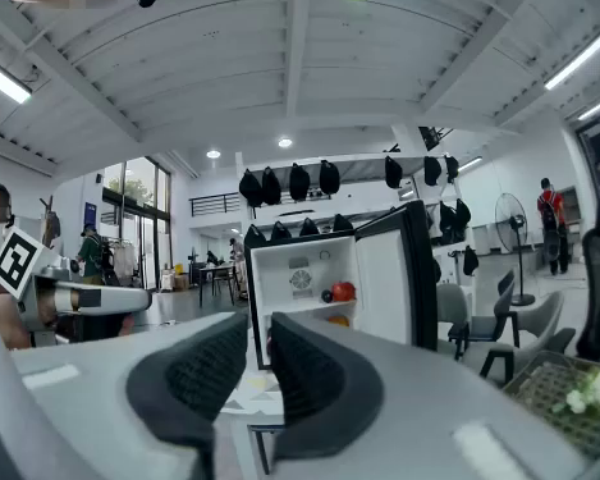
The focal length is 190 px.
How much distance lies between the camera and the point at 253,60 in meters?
1.272

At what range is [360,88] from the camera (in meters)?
1.932

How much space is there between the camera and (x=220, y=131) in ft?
5.993

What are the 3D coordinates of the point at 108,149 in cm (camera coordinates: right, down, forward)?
(-246.8, -115.7, 157.3)

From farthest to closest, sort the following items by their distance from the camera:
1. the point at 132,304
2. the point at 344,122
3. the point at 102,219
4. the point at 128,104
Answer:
the point at 102,219, the point at 344,122, the point at 128,104, the point at 132,304

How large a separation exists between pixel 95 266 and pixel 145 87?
2.592 meters

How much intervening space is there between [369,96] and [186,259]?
5373 millimetres

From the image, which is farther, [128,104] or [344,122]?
[344,122]

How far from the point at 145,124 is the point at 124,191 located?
8.921 ft

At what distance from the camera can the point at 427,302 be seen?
276mm

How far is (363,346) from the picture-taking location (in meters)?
0.077

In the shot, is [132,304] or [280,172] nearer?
[132,304]

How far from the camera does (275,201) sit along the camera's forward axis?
1303 millimetres

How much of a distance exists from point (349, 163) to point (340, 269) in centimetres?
103.0

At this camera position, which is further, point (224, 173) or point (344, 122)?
point (224, 173)

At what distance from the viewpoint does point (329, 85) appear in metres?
1.800

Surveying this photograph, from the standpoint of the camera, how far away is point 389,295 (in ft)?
1.403

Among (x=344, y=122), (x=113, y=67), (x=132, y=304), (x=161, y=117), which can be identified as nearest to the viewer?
(x=132, y=304)

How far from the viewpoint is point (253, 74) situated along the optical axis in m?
1.434

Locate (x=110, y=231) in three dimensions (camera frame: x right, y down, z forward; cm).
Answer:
(-392.9, -7.9, 287.0)

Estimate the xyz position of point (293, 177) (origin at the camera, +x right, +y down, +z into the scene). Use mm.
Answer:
(-36, -435, 1304)

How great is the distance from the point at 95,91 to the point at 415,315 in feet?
8.369

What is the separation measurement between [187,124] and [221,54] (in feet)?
3.226
